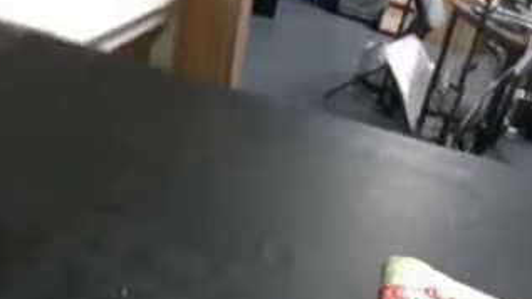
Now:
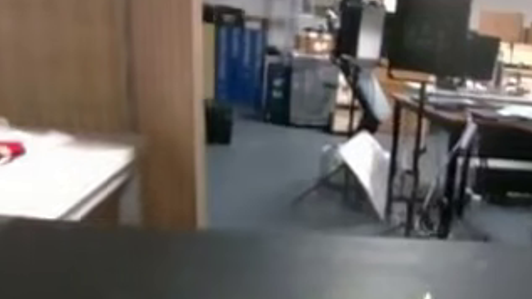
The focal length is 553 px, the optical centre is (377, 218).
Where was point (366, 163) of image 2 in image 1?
[408, 69]
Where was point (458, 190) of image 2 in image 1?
[498, 118]
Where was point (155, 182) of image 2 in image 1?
[191, 36]
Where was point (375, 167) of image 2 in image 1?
[416, 75]
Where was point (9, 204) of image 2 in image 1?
[30, 15]
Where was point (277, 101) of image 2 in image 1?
out of view
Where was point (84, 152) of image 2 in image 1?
out of view
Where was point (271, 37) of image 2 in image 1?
out of view
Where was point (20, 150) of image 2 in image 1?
out of view
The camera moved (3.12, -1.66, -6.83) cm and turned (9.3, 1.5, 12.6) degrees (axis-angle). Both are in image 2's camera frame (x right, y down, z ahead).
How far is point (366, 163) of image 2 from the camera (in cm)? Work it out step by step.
Match in image 1: (408, 69)
Lens distortion: small
Without the rotation = (408, 69) rotated by (-9.3, -1.5, -12.6) degrees = (370, 160)
Parallax in x = 370 - 366 = 4 px, too small to triangulate
Depth by eye ≈ 343.5 cm
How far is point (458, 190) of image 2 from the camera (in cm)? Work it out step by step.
Match in image 1: (498, 118)
Lens distortion: small
Without the rotation = (498, 118) rotated by (-9.3, -1.5, -12.6) degrees = (466, 187)
Parallax in x = 466 - 458 = 8 px, too small to triangulate
Depth by eye ≈ 369.6 cm
